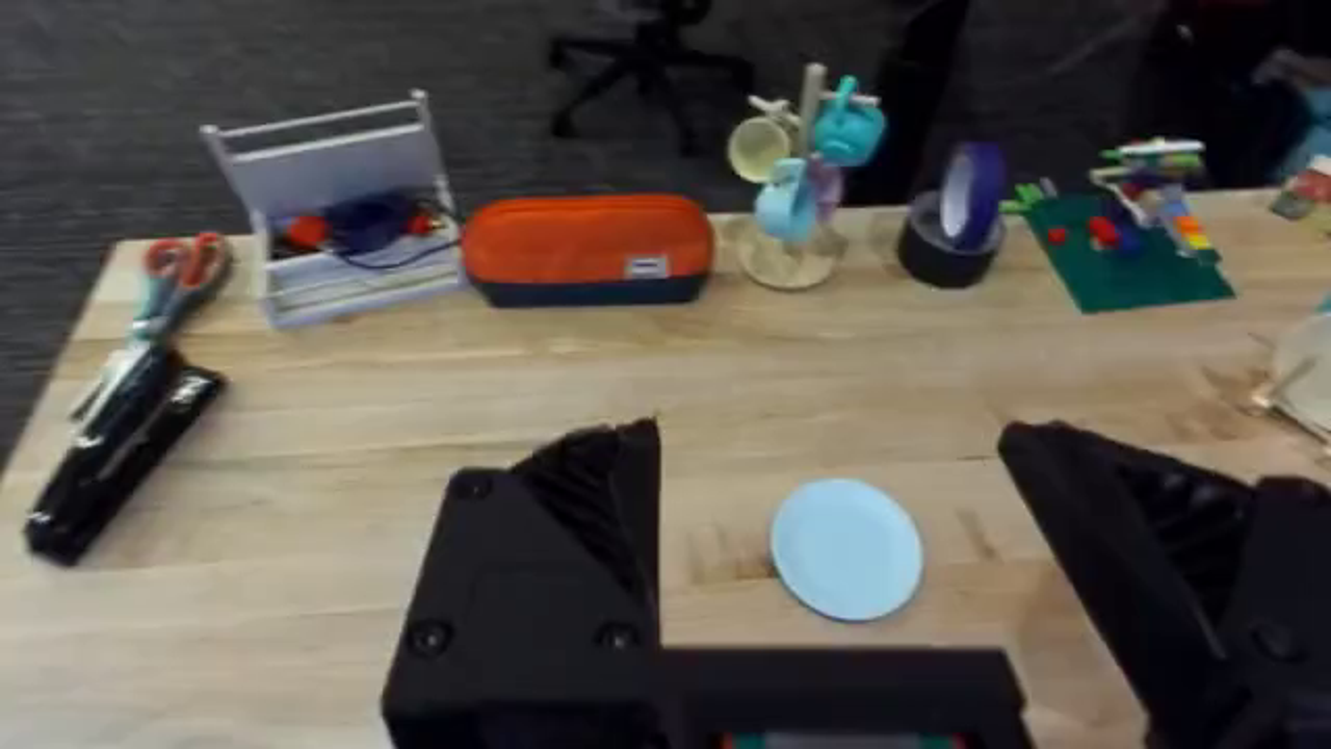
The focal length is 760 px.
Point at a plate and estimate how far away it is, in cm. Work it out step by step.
Position in the image: (847, 546)
Edges: (770, 550), (924, 550)
Apparent size = 924 - 770 = 154 px
Actual size ≈ 11.8 cm
Distance = focal length * actual size / apparent size = 760 * 11.8 / 154 = 58.2 cm
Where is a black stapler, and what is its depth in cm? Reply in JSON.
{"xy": [115, 458], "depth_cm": 59.3}
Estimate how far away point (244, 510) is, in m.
0.602
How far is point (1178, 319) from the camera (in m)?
0.730
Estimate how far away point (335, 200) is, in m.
0.744
